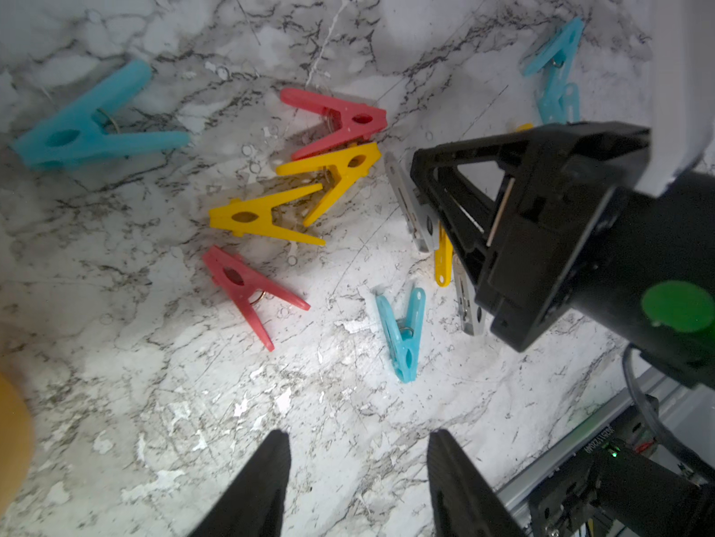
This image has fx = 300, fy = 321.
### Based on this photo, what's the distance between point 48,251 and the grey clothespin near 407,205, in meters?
They're about 0.165 m apart.

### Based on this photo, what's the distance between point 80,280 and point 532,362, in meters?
They're about 0.294 m apart.

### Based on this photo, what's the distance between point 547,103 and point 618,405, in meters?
They're about 0.287 m apart.

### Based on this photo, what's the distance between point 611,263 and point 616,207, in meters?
They're about 0.018 m apart.

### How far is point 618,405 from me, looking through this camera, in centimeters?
Maybe 30.6 cm.

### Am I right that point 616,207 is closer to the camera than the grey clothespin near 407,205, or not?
Yes

